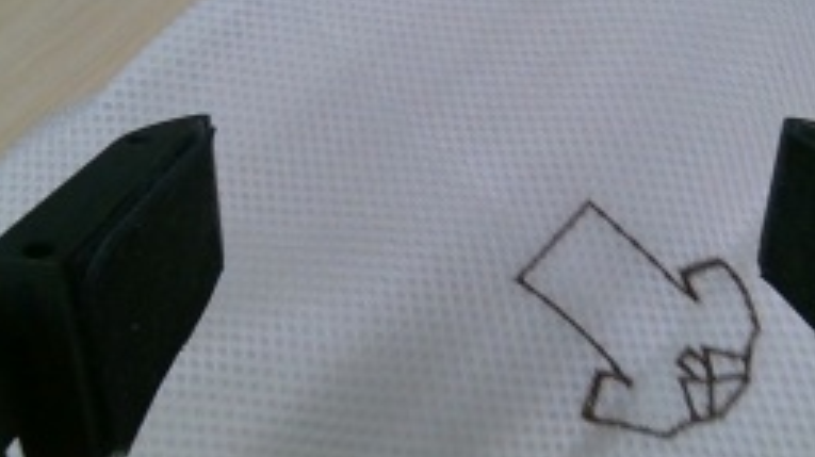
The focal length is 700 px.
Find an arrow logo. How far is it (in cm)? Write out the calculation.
Position in the image: (647, 330)
Opposite edges: (516, 278), (746, 382)
Size in the image = √((746 - 516)² + (382 - 278)²) = 252 px
True size ≈ 7.2 cm
Distance from the camera = focal length × true size / size in the image = 700 × 7.2 / 252 = 20.0 cm
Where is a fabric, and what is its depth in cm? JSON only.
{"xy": [535, 43], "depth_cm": 24.2}
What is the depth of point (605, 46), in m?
0.241
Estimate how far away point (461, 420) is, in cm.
19.4
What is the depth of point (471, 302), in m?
0.207
